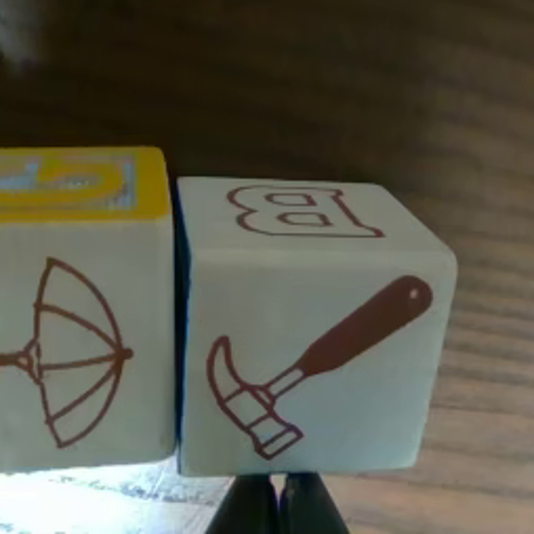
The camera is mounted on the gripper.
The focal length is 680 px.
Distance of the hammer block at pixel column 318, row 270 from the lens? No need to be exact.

Depth: 3 inches.

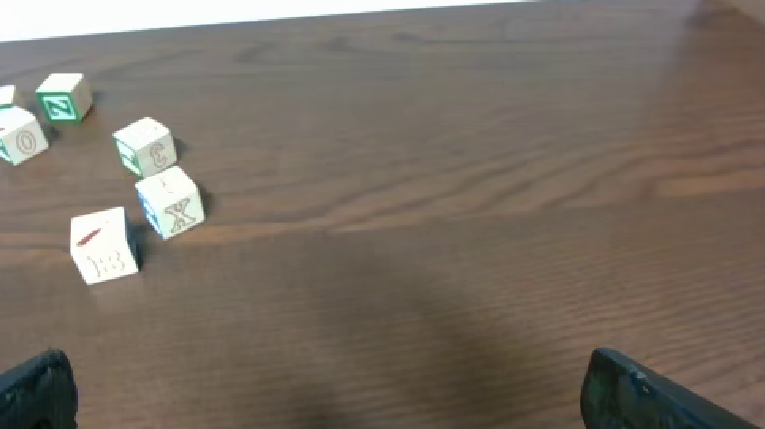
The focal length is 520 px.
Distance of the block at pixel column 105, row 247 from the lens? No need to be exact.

Depth: 11 inches.

